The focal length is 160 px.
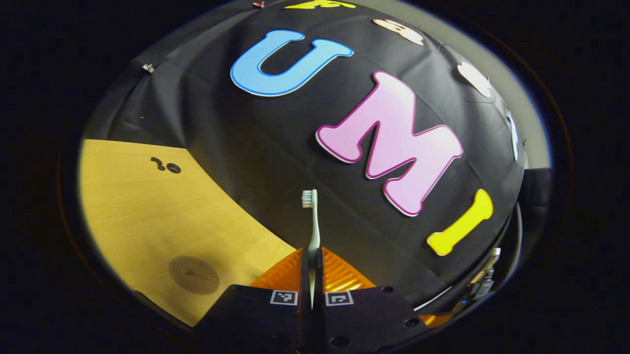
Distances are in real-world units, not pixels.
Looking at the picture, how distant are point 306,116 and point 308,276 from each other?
35.4 cm

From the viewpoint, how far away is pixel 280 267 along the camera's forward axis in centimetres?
9.5

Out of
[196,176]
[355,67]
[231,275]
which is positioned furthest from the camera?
[196,176]

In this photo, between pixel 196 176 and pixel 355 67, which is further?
pixel 196 176

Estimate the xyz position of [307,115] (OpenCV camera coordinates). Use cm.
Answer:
(-1.8, -17.3, 34.1)

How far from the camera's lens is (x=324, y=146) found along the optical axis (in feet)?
1.158

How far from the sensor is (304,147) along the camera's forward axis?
0.364 meters

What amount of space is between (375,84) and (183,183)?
1.998ft

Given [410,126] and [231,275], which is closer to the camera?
[231,275]

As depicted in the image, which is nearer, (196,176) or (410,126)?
(410,126)

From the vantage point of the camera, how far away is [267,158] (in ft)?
1.277

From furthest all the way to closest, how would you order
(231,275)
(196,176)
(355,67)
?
(196,176), (355,67), (231,275)

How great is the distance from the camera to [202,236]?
26.3cm

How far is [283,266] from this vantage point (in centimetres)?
9.6

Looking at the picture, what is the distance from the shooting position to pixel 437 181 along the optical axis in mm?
331

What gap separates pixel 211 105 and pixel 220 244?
46.2 cm

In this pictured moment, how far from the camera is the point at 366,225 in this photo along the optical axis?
15.42 inches

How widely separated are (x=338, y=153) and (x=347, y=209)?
161 millimetres

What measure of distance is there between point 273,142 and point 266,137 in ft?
0.092

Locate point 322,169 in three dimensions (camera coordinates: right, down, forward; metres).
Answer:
(0.016, -0.031, 0.372)

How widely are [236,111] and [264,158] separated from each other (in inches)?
7.18

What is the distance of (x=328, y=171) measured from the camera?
371 millimetres

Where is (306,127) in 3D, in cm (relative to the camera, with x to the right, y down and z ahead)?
(-2.0, -14.3, 34.9)
